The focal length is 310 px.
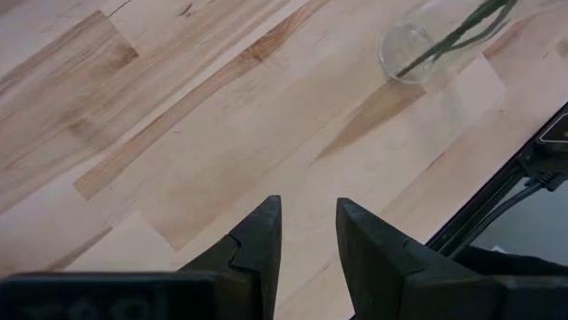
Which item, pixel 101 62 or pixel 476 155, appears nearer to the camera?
pixel 101 62

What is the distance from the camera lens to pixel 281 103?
250 millimetres

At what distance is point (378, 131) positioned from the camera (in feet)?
0.870

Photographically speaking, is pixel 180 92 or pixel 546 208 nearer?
pixel 180 92

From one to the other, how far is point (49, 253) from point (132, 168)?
0.083 m

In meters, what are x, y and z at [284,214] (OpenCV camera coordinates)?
(0.000, 0.045, 0.250)

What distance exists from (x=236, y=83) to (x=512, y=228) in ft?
0.950

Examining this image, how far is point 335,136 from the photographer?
0.847ft

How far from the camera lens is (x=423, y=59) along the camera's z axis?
0.771 ft

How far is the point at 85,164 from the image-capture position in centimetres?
22.4

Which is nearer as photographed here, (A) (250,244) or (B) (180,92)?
(A) (250,244)

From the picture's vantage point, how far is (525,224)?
11.45 inches

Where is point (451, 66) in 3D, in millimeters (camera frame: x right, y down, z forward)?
(154, -86, 278)

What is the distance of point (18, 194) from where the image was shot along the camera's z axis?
0.215 metres

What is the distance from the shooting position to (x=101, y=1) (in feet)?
0.739

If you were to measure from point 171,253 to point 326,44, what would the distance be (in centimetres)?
21.0

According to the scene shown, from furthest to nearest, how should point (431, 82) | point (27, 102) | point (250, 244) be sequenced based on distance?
point (431, 82), point (27, 102), point (250, 244)

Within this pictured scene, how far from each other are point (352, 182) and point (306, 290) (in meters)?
0.098

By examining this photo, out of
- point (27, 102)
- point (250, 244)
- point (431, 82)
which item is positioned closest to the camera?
point (250, 244)

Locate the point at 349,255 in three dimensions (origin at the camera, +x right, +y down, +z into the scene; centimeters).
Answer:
(1.9, 2.8, 8.9)

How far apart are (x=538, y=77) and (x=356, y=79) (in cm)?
19.0

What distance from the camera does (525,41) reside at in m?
0.292

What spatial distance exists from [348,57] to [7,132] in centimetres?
26.4
